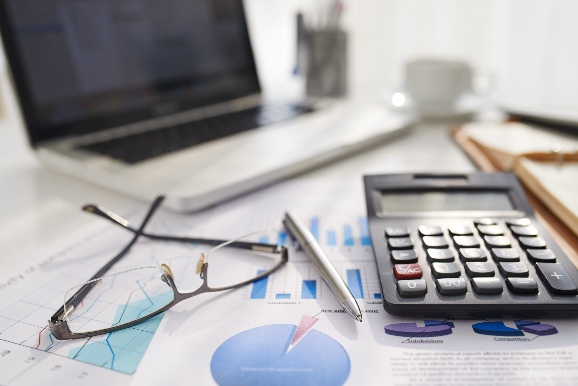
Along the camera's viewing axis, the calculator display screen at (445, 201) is 338 millimeters out.
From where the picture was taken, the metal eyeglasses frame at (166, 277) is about 277 millimeters away.
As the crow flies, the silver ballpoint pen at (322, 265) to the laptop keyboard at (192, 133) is 218 millimeters.
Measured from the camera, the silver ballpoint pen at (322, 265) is 296 millimeters away.
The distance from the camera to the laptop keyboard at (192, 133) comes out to 468 millimeters.
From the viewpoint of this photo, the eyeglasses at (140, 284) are 297 millimeters away.
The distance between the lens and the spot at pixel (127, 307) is 280 millimeters.
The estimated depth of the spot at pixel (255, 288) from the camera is 291 millimeters.
